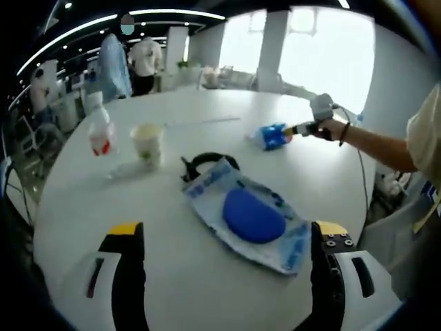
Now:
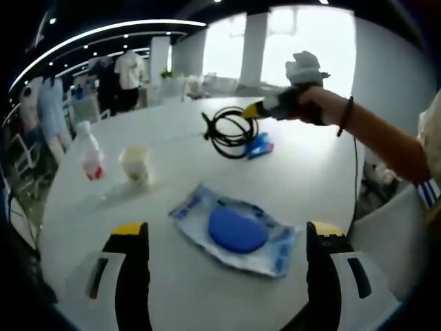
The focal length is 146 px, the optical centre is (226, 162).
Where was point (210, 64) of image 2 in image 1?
[227, 57]
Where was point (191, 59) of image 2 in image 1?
[209, 51]
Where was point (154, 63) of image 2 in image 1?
[171, 52]
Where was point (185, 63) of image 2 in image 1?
[201, 54]
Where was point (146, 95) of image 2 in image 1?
[161, 83]
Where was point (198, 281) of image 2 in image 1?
[204, 270]
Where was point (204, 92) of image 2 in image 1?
[219, 84]
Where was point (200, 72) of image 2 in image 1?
[216, 64]
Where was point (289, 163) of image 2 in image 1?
[304, 159]
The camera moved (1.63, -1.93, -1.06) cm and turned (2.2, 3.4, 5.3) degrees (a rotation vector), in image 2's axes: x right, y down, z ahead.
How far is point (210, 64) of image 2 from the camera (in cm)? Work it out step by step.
Same point in image 1: (227, 57)
Lens distortion: too large to triangulate
Depth ≈ 348.1 cm
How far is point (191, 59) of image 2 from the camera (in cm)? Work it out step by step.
Same point in image 1: (209, 51)
Lens distortion: too large to triangulate
Depth ≈ 394.3 cm
